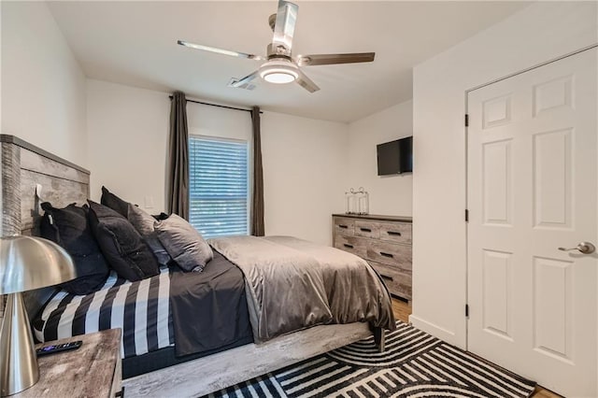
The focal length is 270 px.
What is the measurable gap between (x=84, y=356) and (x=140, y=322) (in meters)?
0.40

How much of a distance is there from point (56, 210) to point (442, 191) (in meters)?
2.77

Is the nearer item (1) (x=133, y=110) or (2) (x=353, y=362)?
(2) (x=353, y=362)

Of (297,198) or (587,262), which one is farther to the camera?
(297,198)

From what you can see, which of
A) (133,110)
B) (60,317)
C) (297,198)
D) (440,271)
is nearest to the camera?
(60,317)

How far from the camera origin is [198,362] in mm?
1523

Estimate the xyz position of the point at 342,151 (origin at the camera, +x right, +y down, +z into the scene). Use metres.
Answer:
(0.76, -0.82, 4.74)

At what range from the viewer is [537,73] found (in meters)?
1.83

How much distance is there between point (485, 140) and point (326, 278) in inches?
64.0

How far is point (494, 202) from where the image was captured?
6.76 ft

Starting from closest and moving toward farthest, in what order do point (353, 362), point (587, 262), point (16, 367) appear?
1. point (16, 367)
2. point (587, 262)
3. point (353, 362)

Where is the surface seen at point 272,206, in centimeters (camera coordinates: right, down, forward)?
(-40, 12, 410)

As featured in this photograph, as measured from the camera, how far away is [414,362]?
6.72 ft

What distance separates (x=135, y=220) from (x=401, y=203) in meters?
3.17

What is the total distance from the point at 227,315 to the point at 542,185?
2194mm

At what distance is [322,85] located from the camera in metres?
3.11

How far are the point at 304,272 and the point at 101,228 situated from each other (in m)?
1.25

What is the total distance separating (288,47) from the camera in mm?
1806

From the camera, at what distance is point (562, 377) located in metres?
1.70

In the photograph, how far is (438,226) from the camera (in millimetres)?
2449

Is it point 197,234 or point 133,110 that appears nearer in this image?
point 197,234

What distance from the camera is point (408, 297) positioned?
3.11 m

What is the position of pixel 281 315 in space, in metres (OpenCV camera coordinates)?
(-0.11, 0.73, 1.70)
